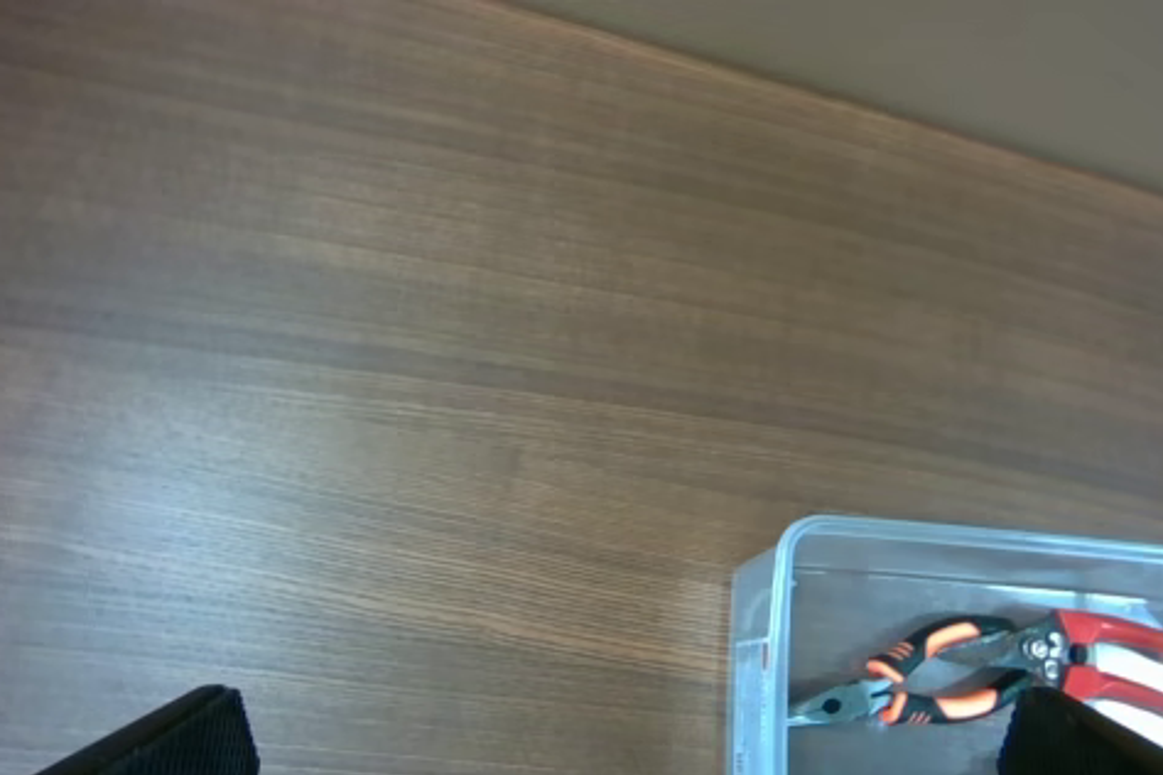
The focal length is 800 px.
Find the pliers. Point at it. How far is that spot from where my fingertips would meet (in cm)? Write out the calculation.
Where the fingertips would meet: at (629, 725), depth: about 9.5 cm
Pliers: at (1039, 651), depth: about 43.6 cm
Forward = object depth - fingertip depth = 43.6 - 9.5 = 34.1 cm
Right of the fingertips: about 22.2 cm
Down from the fingertips: about 8.1 cm
Distance = sqrt(forward^2 + right^2 + down^2) = sqrt(34.1^2 + 22.2^2 + 8.1^2) = 41.5 cm
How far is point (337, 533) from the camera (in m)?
0.398
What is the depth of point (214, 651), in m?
0.373
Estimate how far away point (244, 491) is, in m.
0.394
